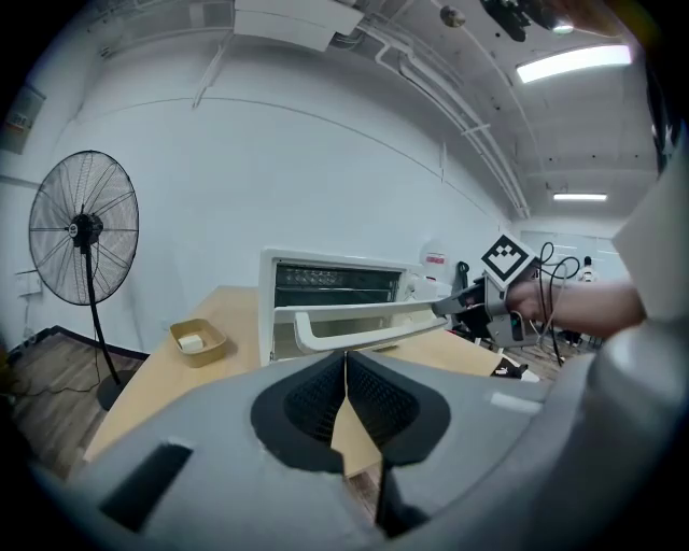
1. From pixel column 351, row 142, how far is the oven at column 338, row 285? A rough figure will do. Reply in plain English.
Pixel column 351, row 142 and the oven at column 338, row 285 sit about 1.43 m from each other.
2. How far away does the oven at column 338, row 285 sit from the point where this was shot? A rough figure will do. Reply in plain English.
From where the picture was taken, the oven at column 338, row 285 is about 0.38 m away.
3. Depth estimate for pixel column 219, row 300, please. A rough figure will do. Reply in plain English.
Pixel column 219, row 300 is at a depth of 0.64 m.
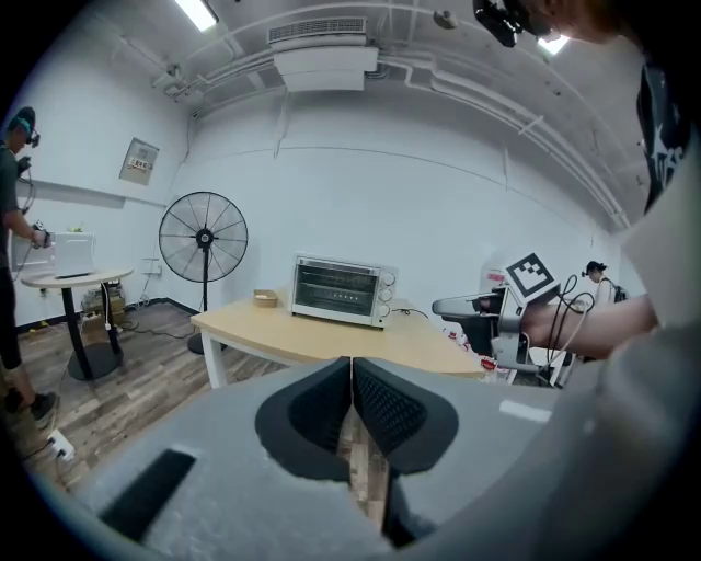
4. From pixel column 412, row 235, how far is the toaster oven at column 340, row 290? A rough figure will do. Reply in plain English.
Pixel column 412, row 235 and the toaster oven at column 340, row 290 sit about 1.09 m from each other.
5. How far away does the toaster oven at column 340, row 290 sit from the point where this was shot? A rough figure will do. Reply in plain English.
From where the picture was taken, the toaster oven at column 340, row 290 is about 0.68 m away.
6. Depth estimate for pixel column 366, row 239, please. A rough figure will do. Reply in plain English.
Pixel column 366, row 239 is at a depth of 1.49 m.
